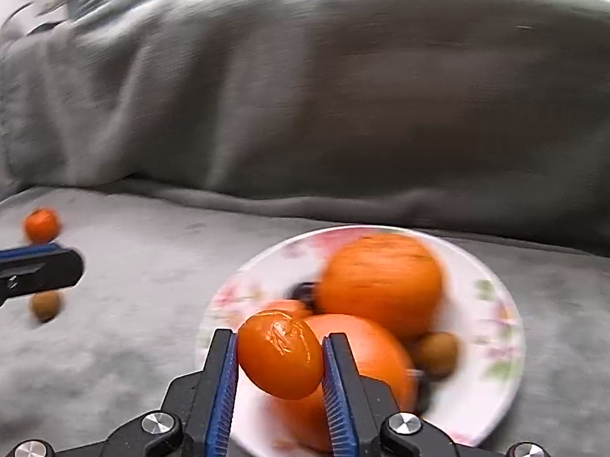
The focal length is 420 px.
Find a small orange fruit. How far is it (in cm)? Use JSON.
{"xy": [387, 279], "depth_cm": 20.7}
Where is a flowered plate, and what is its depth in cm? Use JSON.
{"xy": [470, 402], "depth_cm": 18.2}
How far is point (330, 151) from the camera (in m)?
0.321
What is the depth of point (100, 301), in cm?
31.4
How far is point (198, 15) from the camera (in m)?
0.295
